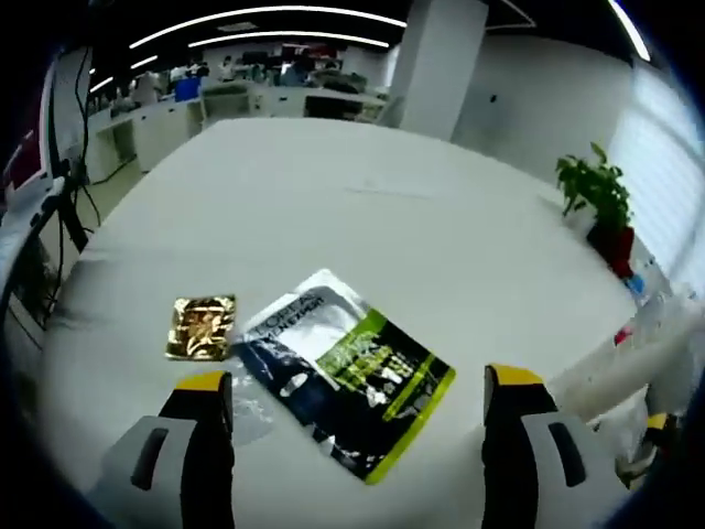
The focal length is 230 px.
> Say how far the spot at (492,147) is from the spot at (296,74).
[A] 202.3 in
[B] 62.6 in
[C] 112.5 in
[C]
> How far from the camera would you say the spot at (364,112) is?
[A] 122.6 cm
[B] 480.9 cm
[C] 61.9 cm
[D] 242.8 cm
[D]
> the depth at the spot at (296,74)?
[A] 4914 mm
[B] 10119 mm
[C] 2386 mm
[C]
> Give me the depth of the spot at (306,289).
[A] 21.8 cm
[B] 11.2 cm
[A]
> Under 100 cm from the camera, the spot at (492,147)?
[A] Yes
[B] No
[B]
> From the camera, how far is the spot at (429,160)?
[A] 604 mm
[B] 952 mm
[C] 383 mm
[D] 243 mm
[A]
